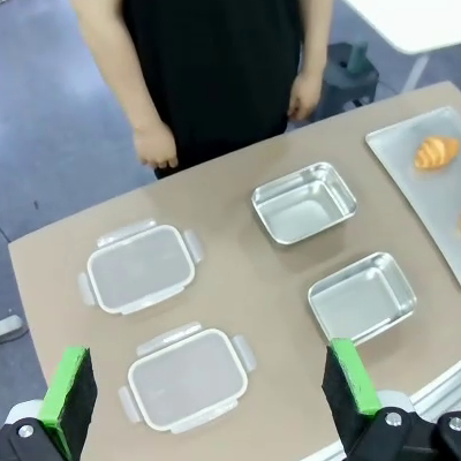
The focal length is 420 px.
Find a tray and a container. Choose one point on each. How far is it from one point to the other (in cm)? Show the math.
Tray: pixel (438, 194), depth: about 83.1 cm
Container: pixel (303, 203), depth: about 82.6 cm
Difference in the image plane: about 32.0 cm
Depth difference = 83.1 - 82.6 = 0.5 cm
Distance = sqrt(difference in the image plane^2 + depth difference^2) = sqrt(32.0^2 + 0.5^2) = 32.0 cm
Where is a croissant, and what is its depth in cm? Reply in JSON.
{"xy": [438, 150], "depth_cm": 82.3}
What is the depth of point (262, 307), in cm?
74.0
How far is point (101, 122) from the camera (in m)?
2.007
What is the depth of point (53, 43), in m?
2.277
